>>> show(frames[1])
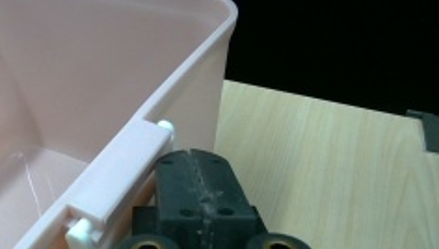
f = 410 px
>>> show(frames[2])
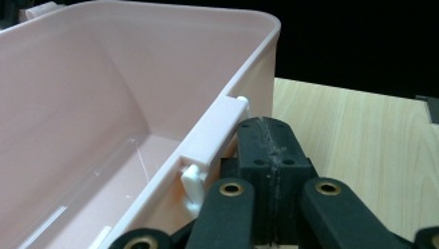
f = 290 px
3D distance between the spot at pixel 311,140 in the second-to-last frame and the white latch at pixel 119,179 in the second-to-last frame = 244mm
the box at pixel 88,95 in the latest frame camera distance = 255mm
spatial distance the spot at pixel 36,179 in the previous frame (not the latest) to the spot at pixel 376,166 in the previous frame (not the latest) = 228mm
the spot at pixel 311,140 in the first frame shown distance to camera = 308mm
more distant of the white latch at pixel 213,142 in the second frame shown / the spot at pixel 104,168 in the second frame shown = the spot at pixel 104,168 in the second frame shown
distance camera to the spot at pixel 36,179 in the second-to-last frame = 250mm
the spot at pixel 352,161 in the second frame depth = 245mm
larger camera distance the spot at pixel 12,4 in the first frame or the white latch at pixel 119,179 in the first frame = the spot at pixel 12,4 in the first frame
